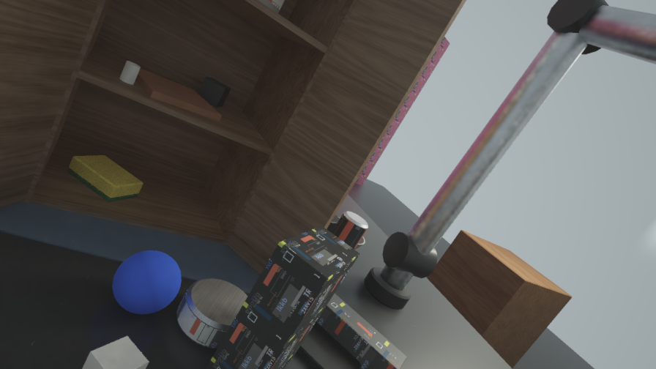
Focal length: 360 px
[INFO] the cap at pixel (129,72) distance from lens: 18.0 in.
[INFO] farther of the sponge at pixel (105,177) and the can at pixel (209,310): The sponge.
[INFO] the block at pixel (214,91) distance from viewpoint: 24.0 in.
